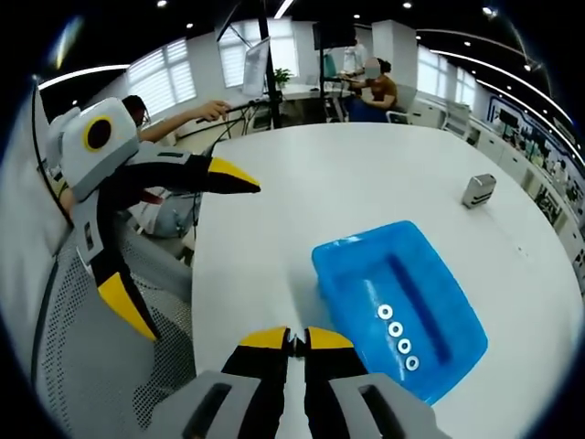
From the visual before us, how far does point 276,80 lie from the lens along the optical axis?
85.26 inches

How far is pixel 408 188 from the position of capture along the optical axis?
0.32m

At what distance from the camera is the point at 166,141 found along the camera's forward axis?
9.060ft

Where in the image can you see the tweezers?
[293, 345]

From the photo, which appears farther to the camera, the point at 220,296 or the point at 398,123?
the point at 398,123

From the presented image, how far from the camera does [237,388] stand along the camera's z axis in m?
0.04

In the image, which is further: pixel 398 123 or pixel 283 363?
pixel 398 123

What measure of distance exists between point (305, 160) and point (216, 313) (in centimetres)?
34.5

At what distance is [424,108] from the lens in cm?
204.1

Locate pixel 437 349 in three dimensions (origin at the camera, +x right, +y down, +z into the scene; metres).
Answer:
(0.147, 0.120, 0.131)

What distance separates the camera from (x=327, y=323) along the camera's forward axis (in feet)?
0.57

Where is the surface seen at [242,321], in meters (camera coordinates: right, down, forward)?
(-0.054, 0.090, 0.180)

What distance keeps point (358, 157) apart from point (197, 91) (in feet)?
13.71

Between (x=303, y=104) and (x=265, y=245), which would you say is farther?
(x=303, y=104)

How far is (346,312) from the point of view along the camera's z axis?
0.18 metres

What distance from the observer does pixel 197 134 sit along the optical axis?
3301mm

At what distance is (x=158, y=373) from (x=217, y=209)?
0.26m

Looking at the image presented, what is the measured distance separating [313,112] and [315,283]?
254.4 cm

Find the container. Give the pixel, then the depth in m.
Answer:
(366,264), 0.207 m
